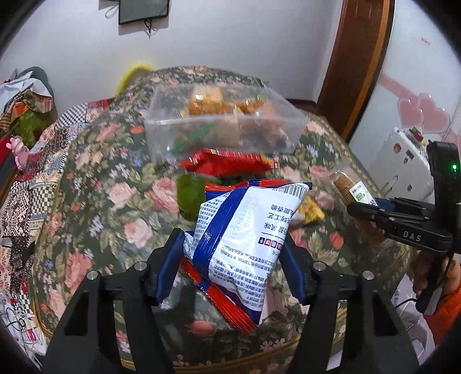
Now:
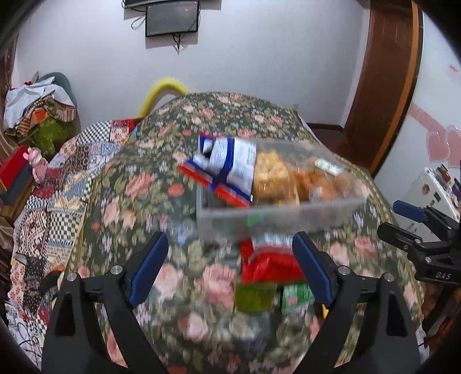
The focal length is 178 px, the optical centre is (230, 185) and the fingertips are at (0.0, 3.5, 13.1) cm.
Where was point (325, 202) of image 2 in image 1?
[262, 116]
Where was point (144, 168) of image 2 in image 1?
[113, 121]
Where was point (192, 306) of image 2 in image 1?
[139, 212]
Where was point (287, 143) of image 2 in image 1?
[238, 87]
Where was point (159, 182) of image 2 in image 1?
[124, 127]
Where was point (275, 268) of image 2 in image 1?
[209, 158]
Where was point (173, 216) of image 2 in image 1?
[133, 147]
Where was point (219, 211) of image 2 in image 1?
[163, 120]
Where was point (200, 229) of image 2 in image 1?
[151, 148]
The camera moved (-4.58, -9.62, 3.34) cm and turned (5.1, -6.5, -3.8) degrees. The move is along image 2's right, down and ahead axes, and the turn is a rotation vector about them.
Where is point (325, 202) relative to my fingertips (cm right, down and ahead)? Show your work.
Match in image 1: (262, 116)
Lens distortion: too large to triangulate
Depth by eye ≈ 20.5 cm
Right of the camera ≈ 12.1 cm
Down from the camera ≈ 2.2 cm
Offset = (right, down, depth) - fingertips = (12.1, 2.2, 20.5) - (0.0, 3.5, 13.1) = (12.1, -1.3, 7.4) cm
Between the fingers? no
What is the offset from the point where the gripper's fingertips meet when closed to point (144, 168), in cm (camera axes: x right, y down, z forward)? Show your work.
Match in image 1: (113, 121)
Lens distortion: too large to triangulate
Depth by eye ≈ 31.7 cm
Right of the camera ≈ -16.9 cm
Down from the camera ≈ -3.4 cm
Offset = (right, down, depth) - fingertips = (-16.9, -3.4, 31.7) - (0.0, 3.5, 13.1) = (-16.9, -6.9, 18.6) cm
Between the fingers? no
